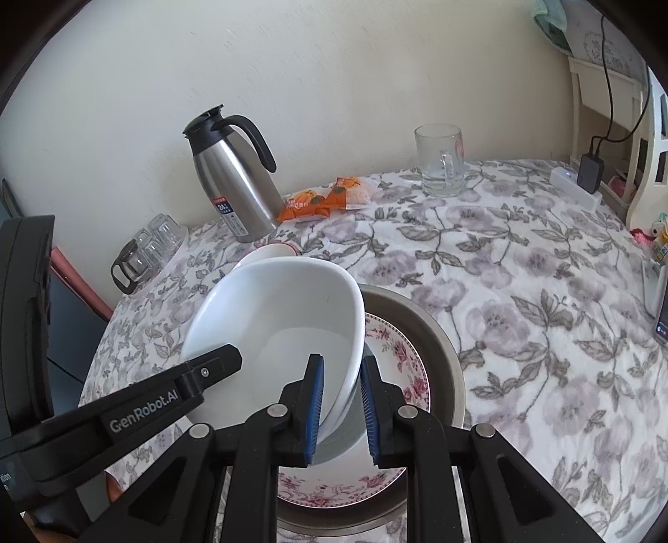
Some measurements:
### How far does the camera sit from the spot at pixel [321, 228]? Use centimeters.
Roughly 43.5 cm

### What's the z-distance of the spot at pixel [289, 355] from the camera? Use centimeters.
Roughly 17.4 cm

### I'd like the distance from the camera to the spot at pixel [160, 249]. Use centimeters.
Roughly 54.2 cm

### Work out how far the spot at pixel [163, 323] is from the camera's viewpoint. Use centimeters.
Roughly 41.6 cm

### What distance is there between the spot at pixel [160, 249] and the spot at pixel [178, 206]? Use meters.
Roughly 0.173 m

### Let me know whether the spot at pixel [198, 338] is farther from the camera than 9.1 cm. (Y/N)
Y

